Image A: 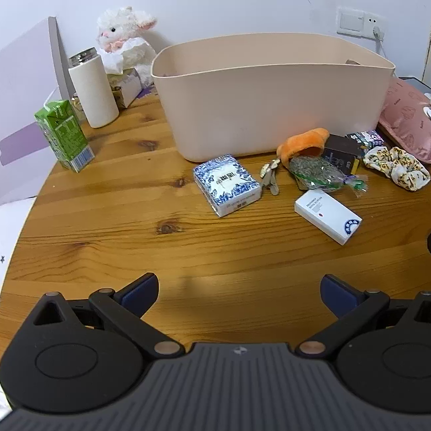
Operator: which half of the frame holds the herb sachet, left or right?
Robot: right
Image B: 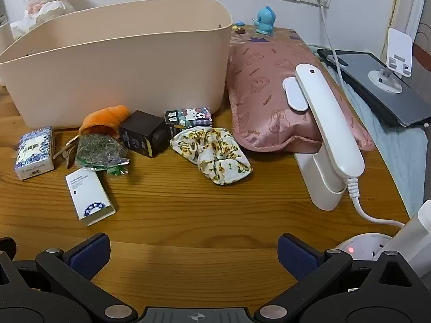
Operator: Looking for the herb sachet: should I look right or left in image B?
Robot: left
